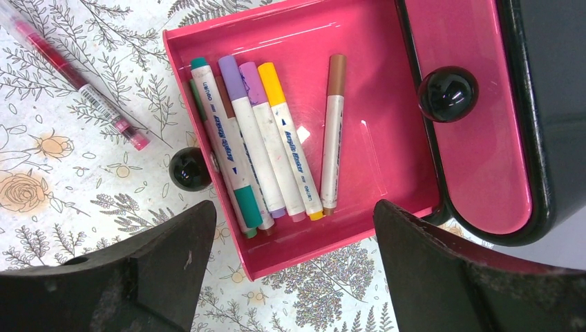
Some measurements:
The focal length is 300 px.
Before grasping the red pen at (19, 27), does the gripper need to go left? Yes
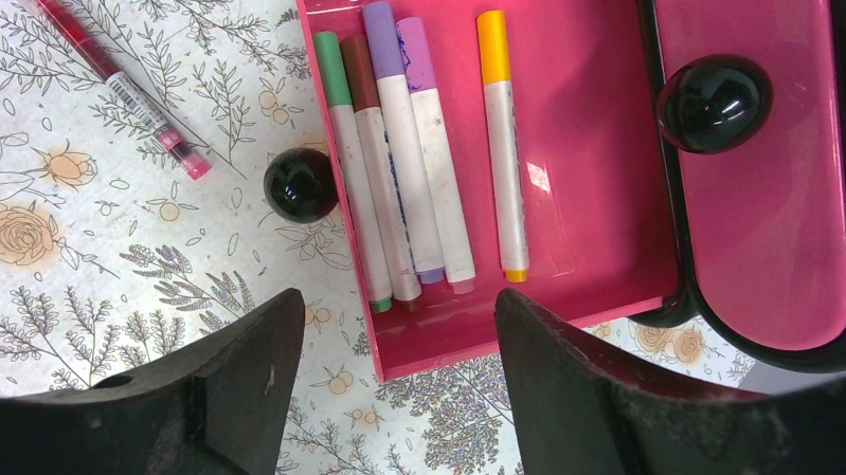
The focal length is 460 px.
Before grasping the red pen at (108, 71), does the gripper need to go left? Yes
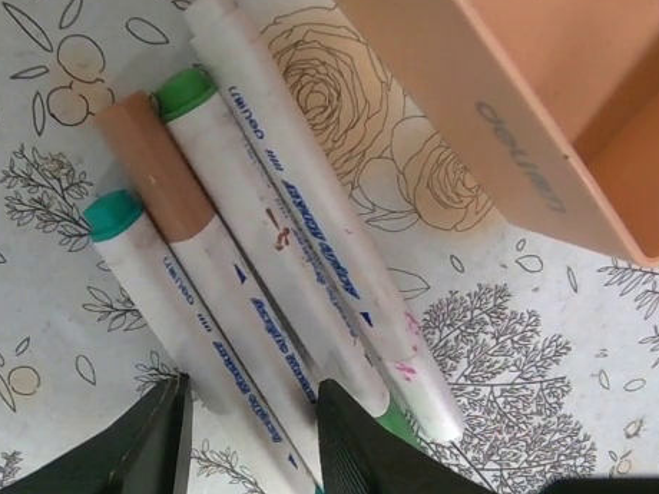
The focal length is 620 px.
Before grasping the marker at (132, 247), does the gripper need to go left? Yes
